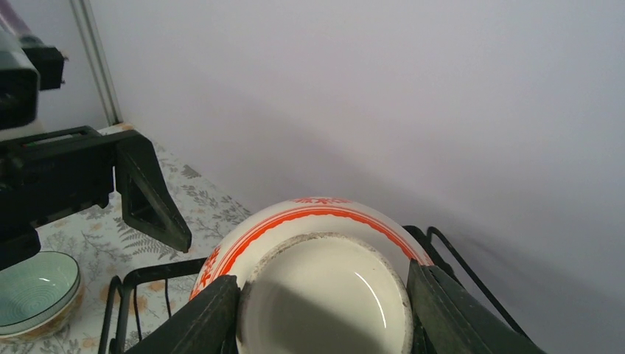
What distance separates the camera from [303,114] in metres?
0.44

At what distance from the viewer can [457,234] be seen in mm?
374

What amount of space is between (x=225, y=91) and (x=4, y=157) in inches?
15.43

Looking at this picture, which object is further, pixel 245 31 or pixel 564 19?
pixel 245 31

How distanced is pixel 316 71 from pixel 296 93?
1.88 inches

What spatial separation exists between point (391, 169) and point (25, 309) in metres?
0.51

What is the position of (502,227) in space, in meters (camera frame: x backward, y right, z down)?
(-0.336, 0.202, 0.050)

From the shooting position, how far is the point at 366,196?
438 millimetres

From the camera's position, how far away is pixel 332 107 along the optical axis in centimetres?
40.8

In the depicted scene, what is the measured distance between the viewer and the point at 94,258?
52.1cm

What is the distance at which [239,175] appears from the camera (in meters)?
0.62

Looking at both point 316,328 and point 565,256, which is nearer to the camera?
point 316,328

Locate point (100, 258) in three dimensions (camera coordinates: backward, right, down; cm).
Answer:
(-52.1, -35.4, 13.1)

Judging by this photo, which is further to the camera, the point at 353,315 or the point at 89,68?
the point at 89,68

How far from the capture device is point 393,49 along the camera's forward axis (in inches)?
12.96

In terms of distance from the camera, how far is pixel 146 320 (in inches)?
17.85
